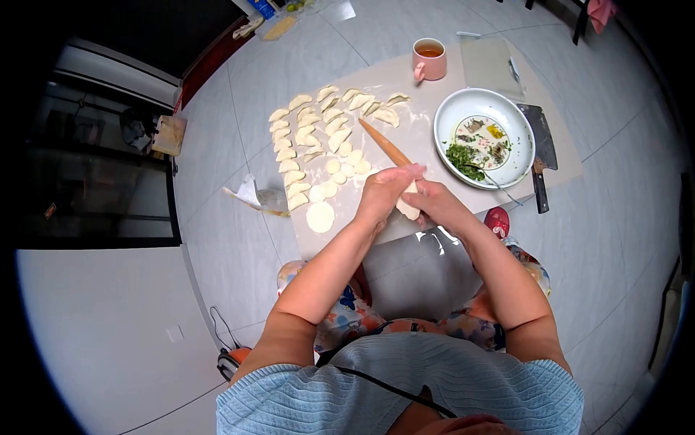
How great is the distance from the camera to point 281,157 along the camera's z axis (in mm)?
588

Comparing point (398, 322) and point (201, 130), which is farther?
point (201, 130)

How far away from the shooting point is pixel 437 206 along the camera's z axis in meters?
0.313

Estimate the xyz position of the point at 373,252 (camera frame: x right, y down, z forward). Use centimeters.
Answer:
(6.8, 10.9, 87.5)

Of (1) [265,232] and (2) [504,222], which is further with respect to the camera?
(1) [265,232]

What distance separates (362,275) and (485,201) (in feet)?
1.729

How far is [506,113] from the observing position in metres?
0.405

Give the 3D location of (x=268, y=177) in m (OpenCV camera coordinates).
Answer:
(-0.430, -0.229, 1.022)

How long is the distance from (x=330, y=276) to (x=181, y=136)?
73.95 inches

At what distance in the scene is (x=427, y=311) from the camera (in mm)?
827

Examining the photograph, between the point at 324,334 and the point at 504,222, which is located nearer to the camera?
the point at 324,334

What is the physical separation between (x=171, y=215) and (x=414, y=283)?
162.7 cm

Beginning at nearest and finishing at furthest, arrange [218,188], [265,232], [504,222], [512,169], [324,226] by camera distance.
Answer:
[512,169] → [324,226] → [504,222] → [265,232] → [218,188]

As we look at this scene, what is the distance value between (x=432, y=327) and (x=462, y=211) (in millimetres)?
294

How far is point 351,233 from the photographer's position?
348mm

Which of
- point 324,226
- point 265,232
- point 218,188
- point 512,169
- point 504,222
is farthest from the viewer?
point 218,188

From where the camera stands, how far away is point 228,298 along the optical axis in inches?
44.41

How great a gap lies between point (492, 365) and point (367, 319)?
0.332 metres

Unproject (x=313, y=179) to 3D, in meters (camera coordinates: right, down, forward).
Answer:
(-0.110, -0.117, 0.568)

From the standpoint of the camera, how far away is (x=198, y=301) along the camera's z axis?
3.818 feet

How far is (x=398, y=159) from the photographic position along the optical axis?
484 millimetres

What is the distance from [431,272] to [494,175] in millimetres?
474

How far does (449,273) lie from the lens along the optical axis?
786mm
